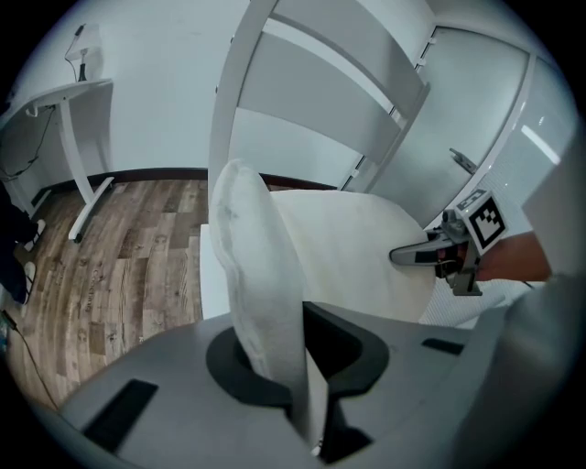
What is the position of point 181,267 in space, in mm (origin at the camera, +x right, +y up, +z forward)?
(-522, -161, 541)

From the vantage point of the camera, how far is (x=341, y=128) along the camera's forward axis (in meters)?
0.192

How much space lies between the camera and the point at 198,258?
601 mm

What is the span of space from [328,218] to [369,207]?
0.098m

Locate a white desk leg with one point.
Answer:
(73, 155)

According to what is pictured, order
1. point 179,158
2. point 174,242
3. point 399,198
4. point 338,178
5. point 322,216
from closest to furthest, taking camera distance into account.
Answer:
point 322,216
point 174,242
point 179,158
point 399,198
point 338,178

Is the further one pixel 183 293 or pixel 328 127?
pixel 183 293

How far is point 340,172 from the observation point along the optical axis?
145.0 centimetres

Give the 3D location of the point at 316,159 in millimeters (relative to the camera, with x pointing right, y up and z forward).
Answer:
(232, 718, 1235)

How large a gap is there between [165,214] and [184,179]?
16.73 inches

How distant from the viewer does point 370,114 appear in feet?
0.596

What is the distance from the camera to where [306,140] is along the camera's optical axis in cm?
104.7

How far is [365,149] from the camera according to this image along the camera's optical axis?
0.788 ft

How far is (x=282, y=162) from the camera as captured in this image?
1.154m

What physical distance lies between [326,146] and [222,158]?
1.281m

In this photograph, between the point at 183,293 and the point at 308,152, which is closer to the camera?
the point at 183,293

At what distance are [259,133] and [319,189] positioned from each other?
2.873 feet

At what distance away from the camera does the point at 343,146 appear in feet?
3.881
